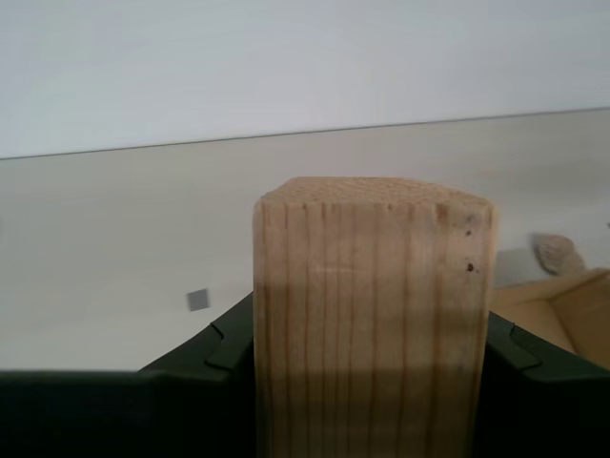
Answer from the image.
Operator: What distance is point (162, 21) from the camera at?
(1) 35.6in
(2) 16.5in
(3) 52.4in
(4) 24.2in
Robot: (2)
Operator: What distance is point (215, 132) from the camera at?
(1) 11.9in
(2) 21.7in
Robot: (2)
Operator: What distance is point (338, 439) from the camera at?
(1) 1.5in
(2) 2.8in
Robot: (2)
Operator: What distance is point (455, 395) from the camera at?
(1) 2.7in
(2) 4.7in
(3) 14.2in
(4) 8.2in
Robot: (1)
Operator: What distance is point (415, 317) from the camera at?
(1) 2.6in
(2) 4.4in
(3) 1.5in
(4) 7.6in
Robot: (1)
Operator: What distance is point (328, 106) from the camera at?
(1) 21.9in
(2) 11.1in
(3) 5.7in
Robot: (1)
